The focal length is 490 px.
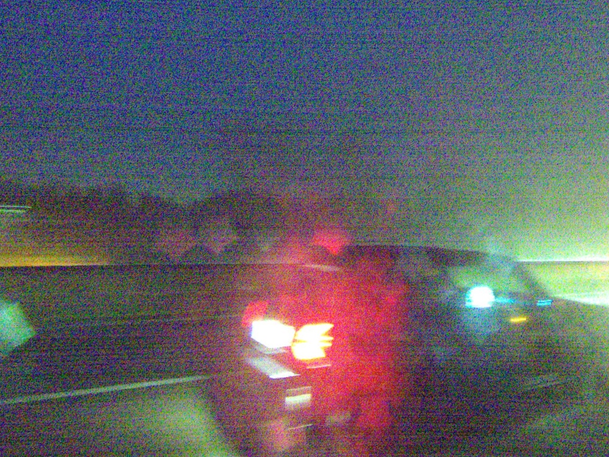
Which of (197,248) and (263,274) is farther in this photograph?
(263,274)

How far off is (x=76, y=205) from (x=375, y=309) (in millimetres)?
20251

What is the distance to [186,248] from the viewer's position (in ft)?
10.3

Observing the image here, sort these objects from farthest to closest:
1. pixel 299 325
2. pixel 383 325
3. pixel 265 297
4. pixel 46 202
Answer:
pixel 46 202, pixel 265 297, pixel 383 325, pixel 299 325

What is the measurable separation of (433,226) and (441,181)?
4.41 metres

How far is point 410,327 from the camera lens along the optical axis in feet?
11.0

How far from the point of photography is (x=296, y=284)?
4.05 meters

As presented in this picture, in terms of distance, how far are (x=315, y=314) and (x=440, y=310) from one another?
3.50 feet

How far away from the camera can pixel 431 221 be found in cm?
4930

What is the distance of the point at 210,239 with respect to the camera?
3.65 metres

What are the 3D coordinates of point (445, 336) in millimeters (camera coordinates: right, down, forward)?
(1015, 752, 3441)

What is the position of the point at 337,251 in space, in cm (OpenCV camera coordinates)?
(24, 16, 348)

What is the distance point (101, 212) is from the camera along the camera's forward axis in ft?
71.3

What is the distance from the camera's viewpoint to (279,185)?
41.3 meters

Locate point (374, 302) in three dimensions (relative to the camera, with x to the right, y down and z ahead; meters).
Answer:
(0.49, 0.50, 3.38)

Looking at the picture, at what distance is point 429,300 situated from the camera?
4.15 meters

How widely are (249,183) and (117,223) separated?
19.9 m

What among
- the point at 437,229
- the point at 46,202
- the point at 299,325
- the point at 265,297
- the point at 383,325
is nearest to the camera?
the point at 299,325

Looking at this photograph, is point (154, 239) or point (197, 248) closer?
point (197, 248)

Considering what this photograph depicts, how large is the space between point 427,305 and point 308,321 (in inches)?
50.2

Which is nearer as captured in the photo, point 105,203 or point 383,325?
point 383,325

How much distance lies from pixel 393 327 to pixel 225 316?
1.11 metres

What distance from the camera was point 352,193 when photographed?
45750 millimetres
